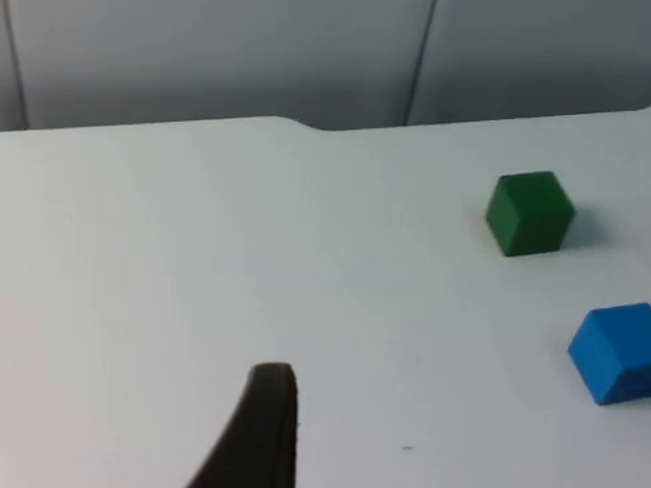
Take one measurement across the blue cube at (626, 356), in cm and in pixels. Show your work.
Actual size ≈ 7.4 cm
Edge pixels: (600, 308), (649, 397)
Apparent size = √((649 − 600)² + (397 − 308)²) = 102 px
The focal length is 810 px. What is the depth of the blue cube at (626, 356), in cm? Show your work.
Depth = focal length × actual size / apparent size = 810 × 7.4 / 102 = 58.8 cm
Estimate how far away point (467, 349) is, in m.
0.622
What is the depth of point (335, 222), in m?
0.713
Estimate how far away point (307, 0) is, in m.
0.792
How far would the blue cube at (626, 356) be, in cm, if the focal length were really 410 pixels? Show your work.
Depth = focal length × actual size / apparent size = 410 × 7.4 / 102 = 29.7 cm
